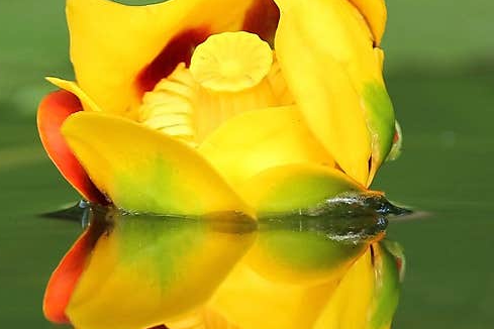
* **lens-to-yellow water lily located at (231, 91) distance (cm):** 46
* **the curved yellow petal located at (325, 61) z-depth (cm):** 45
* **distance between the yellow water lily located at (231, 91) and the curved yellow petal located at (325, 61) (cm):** 2
